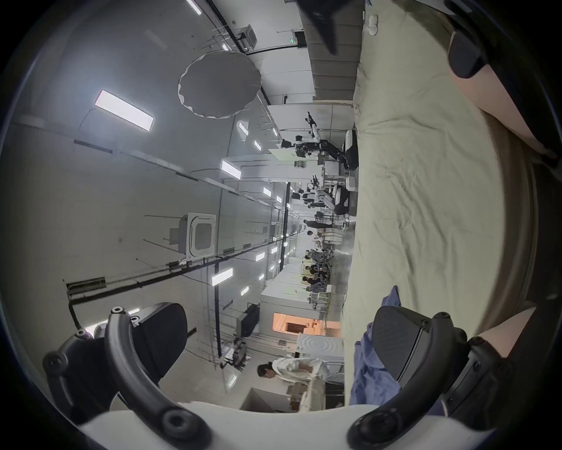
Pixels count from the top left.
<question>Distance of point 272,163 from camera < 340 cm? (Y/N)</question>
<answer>N</answer>
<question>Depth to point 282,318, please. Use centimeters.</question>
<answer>Roughly 743.3 cm from the viewpoint.</answer>
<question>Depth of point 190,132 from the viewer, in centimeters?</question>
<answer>Looks like 482.5 cm.</answer>
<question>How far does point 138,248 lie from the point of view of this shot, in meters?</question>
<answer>About 3.644 m from the camera.</answer>
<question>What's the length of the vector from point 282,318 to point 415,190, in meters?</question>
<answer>Estimated: 8.481 m.</answer>
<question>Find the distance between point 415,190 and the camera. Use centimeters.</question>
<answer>About 36.1 cm.</answer>
